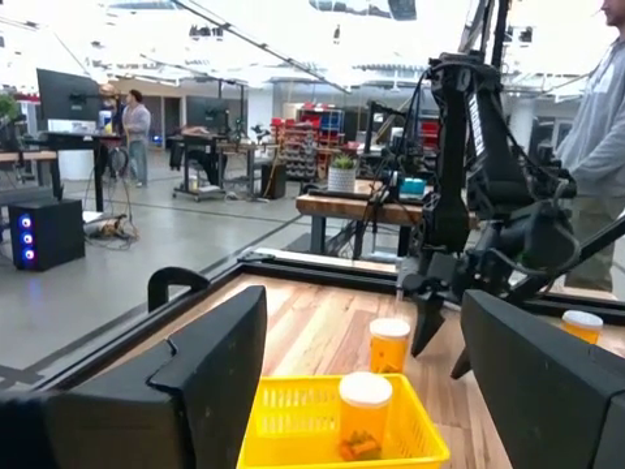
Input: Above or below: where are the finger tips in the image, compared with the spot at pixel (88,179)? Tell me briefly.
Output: The finger tips appear below the spot at pixel (88,179) in the image.
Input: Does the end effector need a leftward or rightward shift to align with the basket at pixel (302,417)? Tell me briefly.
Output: Left for the basket at pixel (302,417).
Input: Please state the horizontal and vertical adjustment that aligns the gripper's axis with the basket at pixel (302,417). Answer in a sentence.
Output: It's 3.9 cm to the left and 24.0 cm down.
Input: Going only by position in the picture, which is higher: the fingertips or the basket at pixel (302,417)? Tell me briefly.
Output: In the picture, the fingertips appear higher than the basket at pixel (302,417).
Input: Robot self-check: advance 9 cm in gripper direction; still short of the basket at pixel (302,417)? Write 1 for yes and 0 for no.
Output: 1
